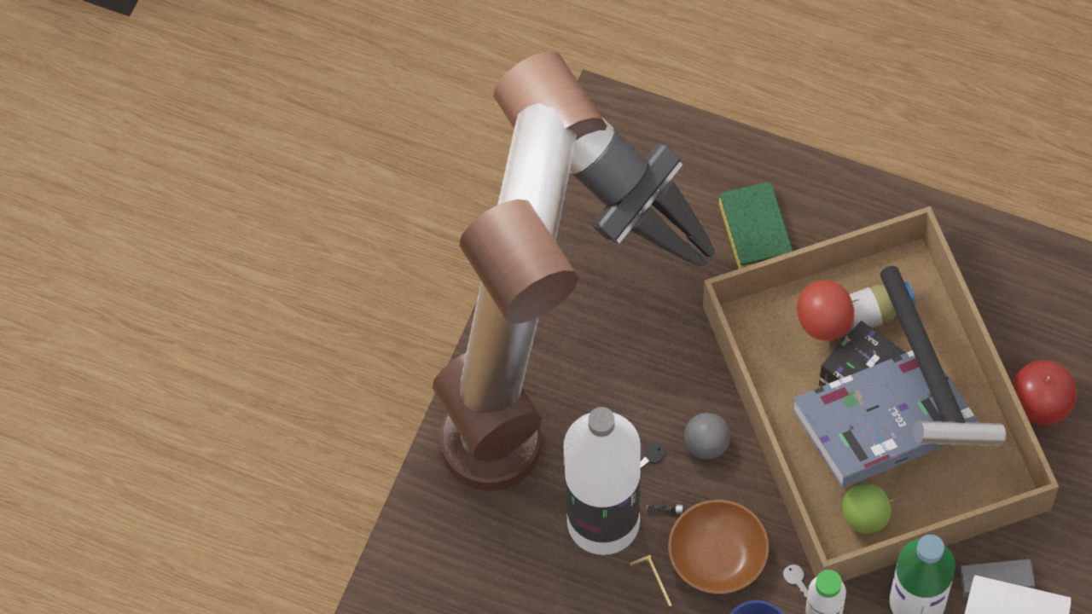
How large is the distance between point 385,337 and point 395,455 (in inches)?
8.06

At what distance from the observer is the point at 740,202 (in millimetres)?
3892

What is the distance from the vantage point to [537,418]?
365.0 centimetres

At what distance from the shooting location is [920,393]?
3.718 m

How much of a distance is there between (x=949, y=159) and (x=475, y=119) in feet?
2.544

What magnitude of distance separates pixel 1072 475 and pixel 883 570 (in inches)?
10.45

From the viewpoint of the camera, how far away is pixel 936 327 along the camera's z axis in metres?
3.839

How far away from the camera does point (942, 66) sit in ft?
16.641

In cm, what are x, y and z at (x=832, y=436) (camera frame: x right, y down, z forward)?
(34.2, 15.4, 368.1)

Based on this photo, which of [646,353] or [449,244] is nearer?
[646,353]

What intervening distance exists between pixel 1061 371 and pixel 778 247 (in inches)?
15.28

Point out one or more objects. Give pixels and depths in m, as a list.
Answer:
- bolt (665, 508): 3.738 m
- block (999, 572): 3.680 m

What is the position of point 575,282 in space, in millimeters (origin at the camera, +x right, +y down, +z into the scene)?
(32, -27, 3384)

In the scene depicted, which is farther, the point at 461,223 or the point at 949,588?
the point at 461,223

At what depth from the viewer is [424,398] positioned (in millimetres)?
4838

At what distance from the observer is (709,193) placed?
393.1 cm

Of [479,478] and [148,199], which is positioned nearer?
[479,478]

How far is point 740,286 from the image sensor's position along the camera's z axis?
3832mm
